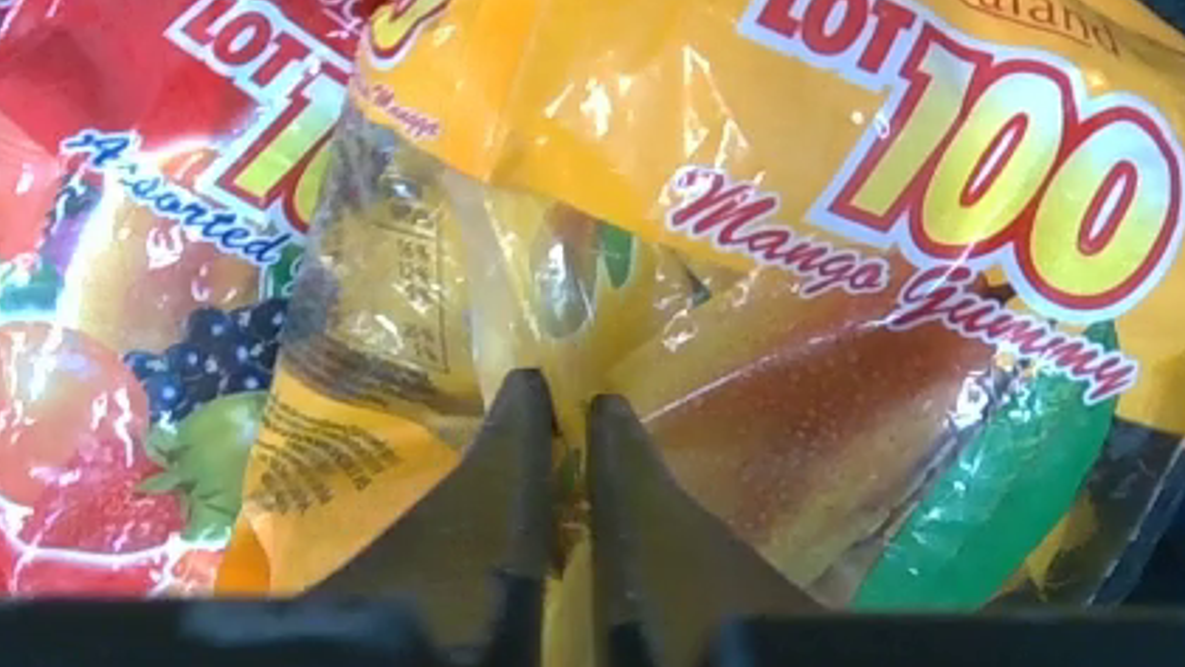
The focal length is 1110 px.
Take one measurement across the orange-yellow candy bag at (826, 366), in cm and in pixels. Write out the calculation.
Real size ~ 13.2 cm
Edge pixels: (373, 30), (1116, 582)
Apparent size = sqrt((1116 - 373)**2 + (582 - 30)**2) = 926 px
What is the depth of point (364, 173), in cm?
14.7
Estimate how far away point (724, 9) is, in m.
0.129
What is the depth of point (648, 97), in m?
0.130
